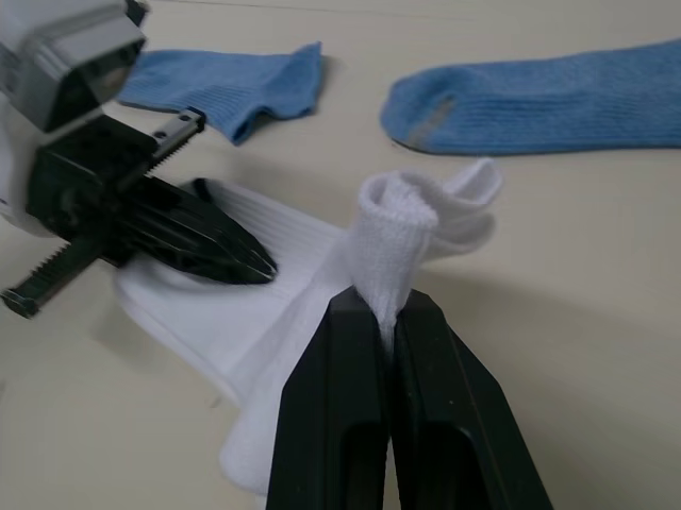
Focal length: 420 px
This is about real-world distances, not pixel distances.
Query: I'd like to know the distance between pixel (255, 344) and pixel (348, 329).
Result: That's roughly 9.9 cm.
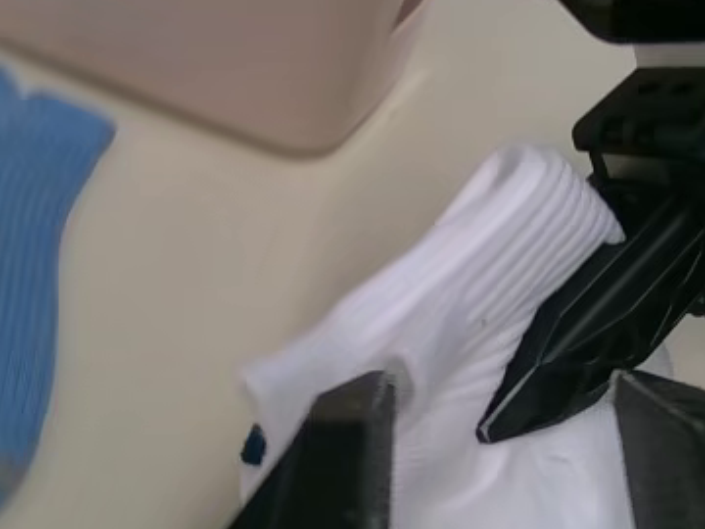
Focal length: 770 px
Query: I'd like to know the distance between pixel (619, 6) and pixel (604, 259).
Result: That's roughly 5.3 cm.
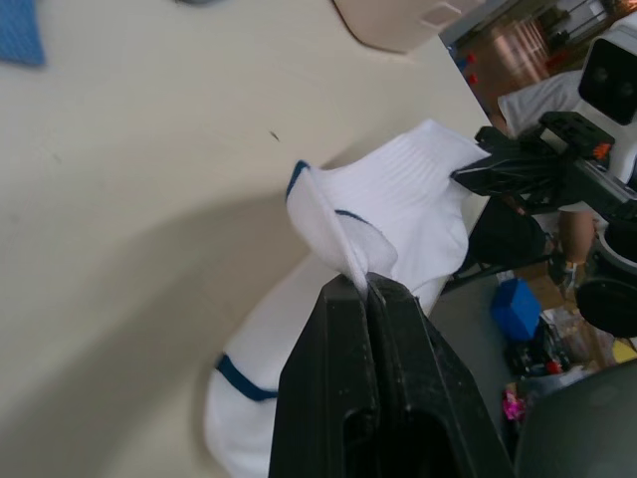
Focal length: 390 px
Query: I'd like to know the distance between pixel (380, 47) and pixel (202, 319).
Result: That's roughly 38.2 cm.
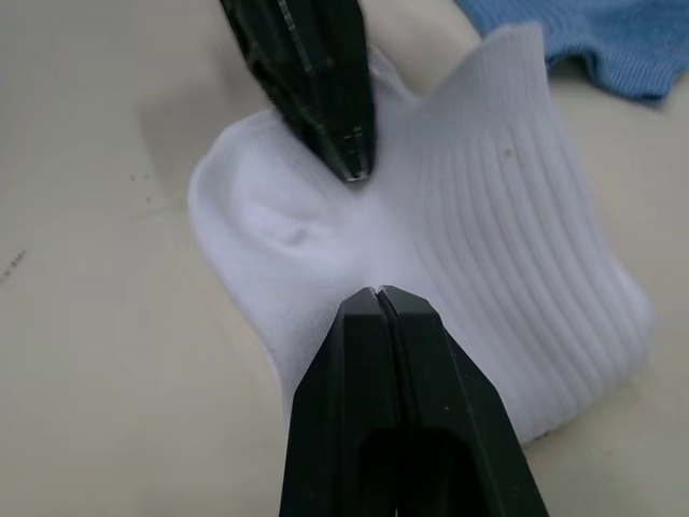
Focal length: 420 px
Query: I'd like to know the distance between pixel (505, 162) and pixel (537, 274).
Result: That's roughly 2.7 cm.
